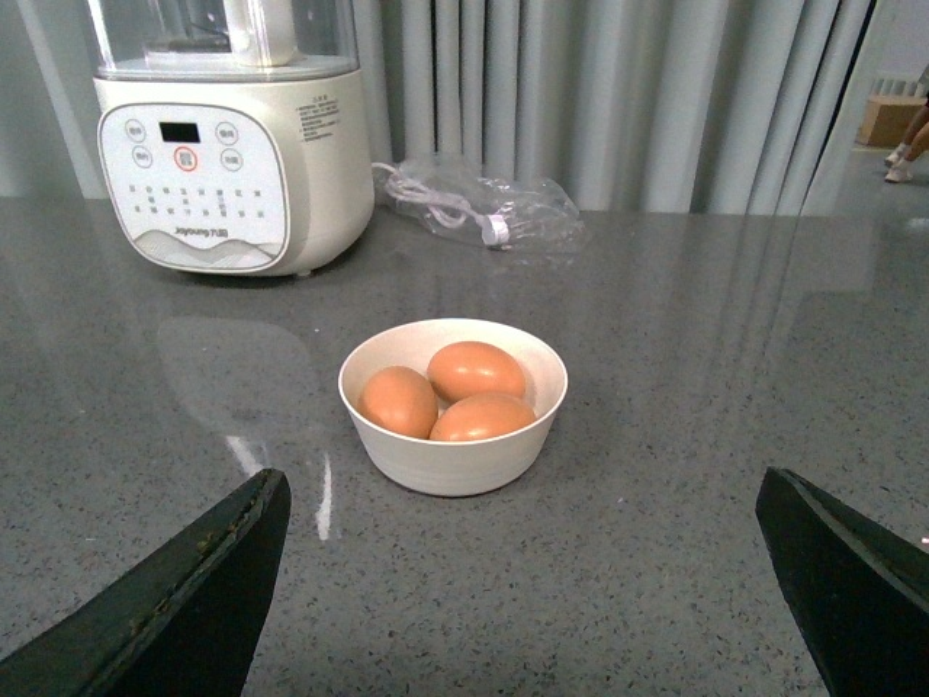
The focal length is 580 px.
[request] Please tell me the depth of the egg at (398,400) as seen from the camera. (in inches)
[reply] Approximately 11.5 inches.
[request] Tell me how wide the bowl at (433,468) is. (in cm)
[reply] Something like 10.8 centimeters.
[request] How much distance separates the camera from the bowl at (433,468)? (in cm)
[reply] I'd estimate 27.1 centimeters.
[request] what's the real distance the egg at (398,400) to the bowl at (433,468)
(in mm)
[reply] About 41 millimeters apart.
